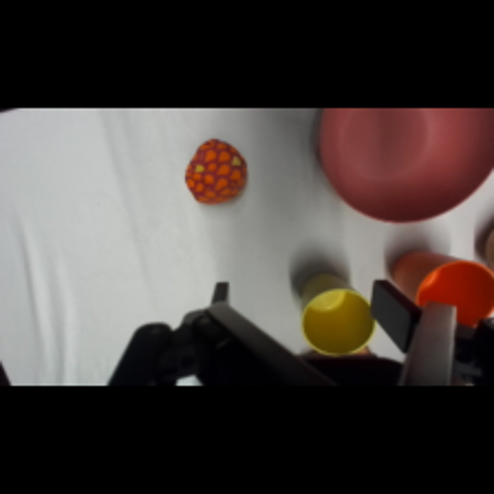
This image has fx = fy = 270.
If a printer prints this photo starting from its bottom edge, which of the red ball or the orange cup @ (457, 290) gets printed first?
=> the orange cup
Suppose a fan blew on the orange cup @ (457, 290) from the side that faces away from the centre of the picture. Which way would it get pushed, left or right?
=> left
Would moving the gripper rightward in the image take it from the red ball toward the orange cup @ (457, 290)?
=> yes
Suppose a pointer is wrongly resting on the yellow cup @ (338, 316) instead of the red ball. To fix it, should it slide right or left in the picture?
=> left
